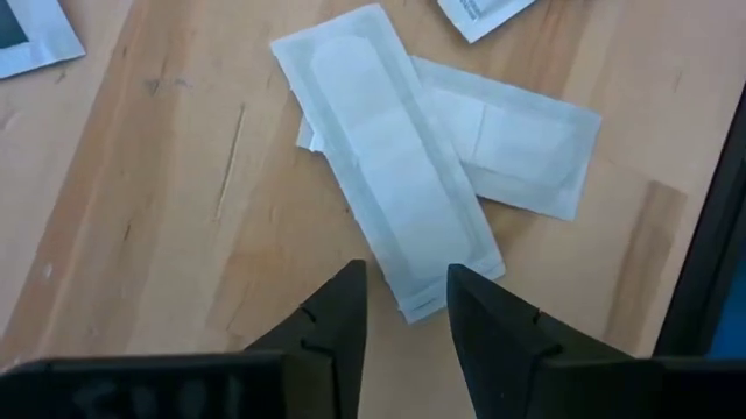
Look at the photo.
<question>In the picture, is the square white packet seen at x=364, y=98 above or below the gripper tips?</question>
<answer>above</answer>
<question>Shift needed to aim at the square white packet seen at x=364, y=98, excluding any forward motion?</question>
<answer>0.014 m to the left; 0.049 m up</answer>
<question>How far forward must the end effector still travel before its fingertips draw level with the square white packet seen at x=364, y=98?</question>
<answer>0.015 m</answer>
